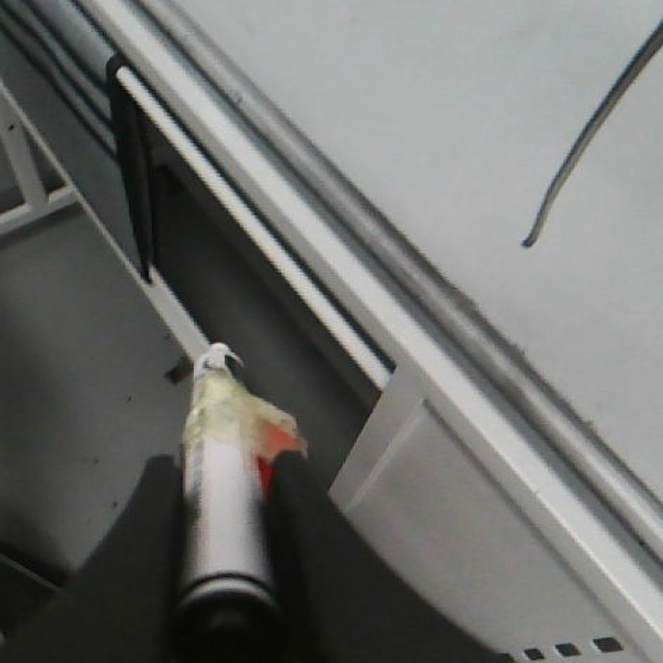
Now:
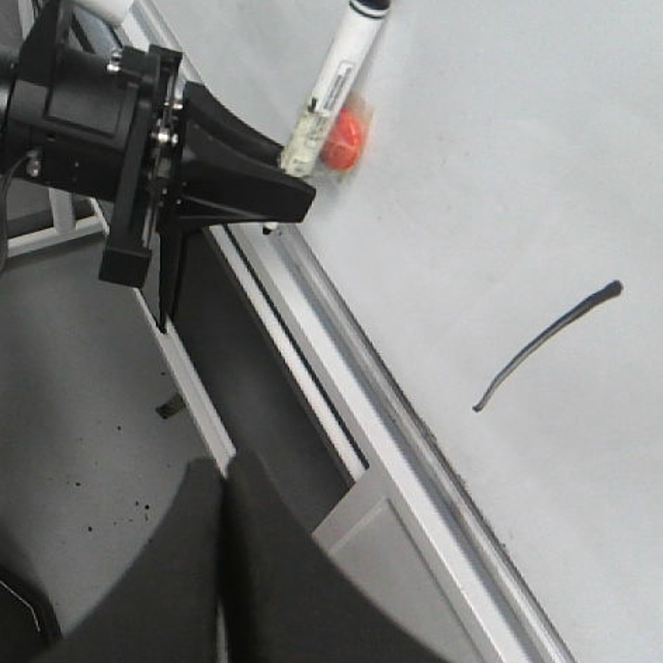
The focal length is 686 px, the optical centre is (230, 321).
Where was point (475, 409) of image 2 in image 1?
[524, 245]
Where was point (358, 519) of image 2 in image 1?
[392, 434]
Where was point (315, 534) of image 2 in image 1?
[345, 465]
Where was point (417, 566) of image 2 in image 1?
[472, 477]
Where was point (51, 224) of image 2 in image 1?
[21, 200]
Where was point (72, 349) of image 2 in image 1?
[67, 324]
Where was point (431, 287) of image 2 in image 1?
[443, 86]
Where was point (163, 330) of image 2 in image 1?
[148, 280]
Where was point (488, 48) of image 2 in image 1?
out of view
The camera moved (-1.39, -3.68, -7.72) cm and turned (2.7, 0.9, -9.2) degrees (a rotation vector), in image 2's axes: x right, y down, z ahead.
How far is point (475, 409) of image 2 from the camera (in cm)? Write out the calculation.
Match in image 1: (524, 245)
Lens distortion: small
With the camera's turn undone = (524, 245) rotated by (-2.7, -0.9, 9.2) degrees = (516, 324)
Parallax in y = 324 - 409 = -85 px
Pixels from centre = 324 - 321 = 3 px
Depth = (focal length * move down - pixels from centre * move ahead) / parallax = (686 * (-3.68) - 3 * (-7.72)) / (-85) = (-2524.48 - (-23.16)) / (-85) = -2501.32 / (-85) = 29.4 cm
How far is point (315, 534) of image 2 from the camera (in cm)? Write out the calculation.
Match in image 1: (345, 465)
Lens distortion: small
With the camera's turn undone = (345, 465) rotated by (-2.7, -0.9, 9.2) degrees = (308, 515)
Parallax in y = 515 - 534 = -19 px
Pixels from centre = 515 - 321 = 194 px
Depth = (focal length * move down - pixels from centre * move ahead) / parallax = (686 * (-3.68) - 194 * (-7.72)) / (-19) = (-2524.48 - (-1497.68)) / (-19) = -1026.8 / (-19) = 54.0 cm
